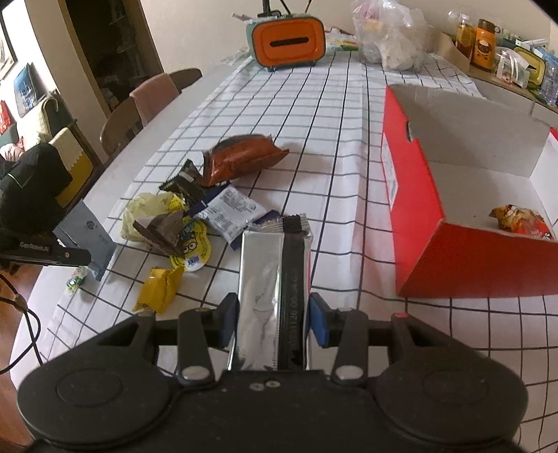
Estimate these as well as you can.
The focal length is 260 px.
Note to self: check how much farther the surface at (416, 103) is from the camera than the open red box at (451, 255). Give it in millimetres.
About 111 mm.
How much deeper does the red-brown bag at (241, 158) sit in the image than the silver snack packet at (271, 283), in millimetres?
About 177 mm.
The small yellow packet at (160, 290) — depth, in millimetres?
About 221 mm.
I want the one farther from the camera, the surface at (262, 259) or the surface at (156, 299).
The surface at (156, 299).
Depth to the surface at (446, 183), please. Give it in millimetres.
About 282 mm.
